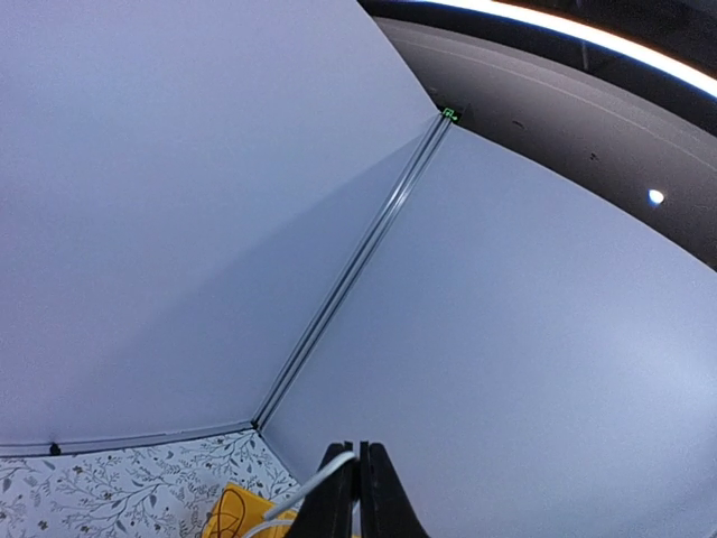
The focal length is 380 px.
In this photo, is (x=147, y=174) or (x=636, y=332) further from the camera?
(x=636, y=332)

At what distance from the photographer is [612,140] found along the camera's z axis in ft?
7.189

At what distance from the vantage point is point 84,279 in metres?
0.458

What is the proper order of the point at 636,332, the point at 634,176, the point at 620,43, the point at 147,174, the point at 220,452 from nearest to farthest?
1. the point at 147,174
2. the point at 636,332
3. the point at 220,452
4. the point at 620,43
5. the point at 634,176

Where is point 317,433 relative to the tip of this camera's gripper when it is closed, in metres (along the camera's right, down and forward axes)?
(-0.096, 0.377, 0.807)

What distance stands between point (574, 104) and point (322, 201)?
2.345 m

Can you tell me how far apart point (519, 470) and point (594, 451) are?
0.157 metres

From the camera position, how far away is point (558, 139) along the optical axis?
2.734m

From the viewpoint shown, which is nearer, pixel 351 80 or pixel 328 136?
pixel 351 80

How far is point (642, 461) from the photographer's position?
1.707 feet

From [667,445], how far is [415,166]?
82.1cm

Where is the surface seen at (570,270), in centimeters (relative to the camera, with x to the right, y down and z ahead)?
(42.6, 1.4, 67.4)

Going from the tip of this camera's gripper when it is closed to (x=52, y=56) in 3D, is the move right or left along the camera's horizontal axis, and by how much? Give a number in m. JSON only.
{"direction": "left", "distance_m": 0.336}

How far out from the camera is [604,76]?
187.3cm

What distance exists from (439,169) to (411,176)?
2.68 inches

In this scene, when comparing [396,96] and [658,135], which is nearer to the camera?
[396,96]

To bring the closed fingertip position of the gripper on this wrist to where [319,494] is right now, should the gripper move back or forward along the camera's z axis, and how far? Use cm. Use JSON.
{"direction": "back", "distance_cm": 2.6}

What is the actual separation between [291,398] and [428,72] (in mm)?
3112

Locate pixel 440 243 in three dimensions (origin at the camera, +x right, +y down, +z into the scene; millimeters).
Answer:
(189, -44, 829)

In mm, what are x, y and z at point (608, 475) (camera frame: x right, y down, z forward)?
(492, 411, 549)

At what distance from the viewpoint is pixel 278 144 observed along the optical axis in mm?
589

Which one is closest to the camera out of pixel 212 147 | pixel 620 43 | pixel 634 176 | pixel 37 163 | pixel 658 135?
pixel 37 163

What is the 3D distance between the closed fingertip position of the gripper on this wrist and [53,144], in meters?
0.476

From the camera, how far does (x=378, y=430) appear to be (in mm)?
820

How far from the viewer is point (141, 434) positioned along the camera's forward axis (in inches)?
27.25

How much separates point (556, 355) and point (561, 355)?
0.011m

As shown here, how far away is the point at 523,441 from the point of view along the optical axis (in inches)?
25.81
